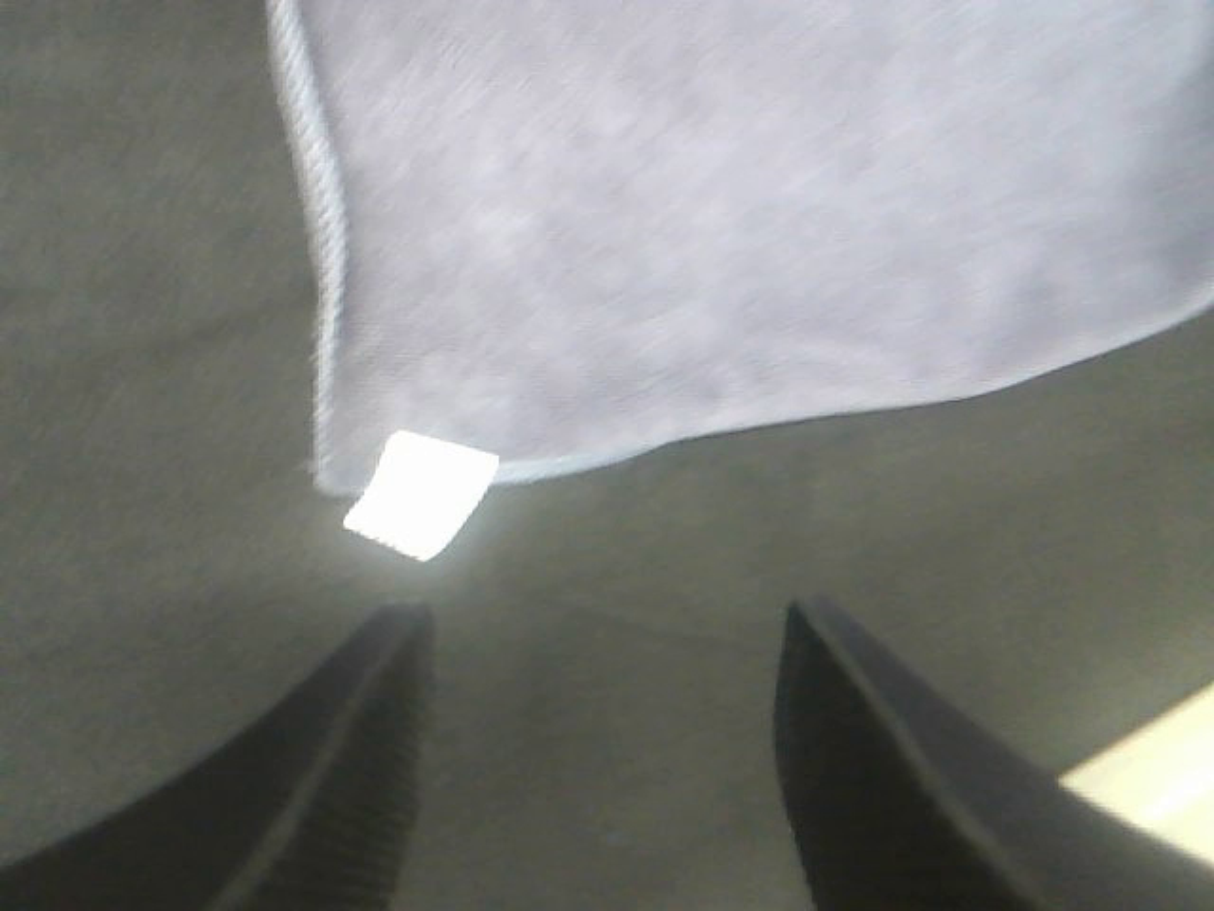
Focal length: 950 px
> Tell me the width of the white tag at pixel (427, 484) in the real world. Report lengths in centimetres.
2.5
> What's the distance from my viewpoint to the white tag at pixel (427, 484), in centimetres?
22.6
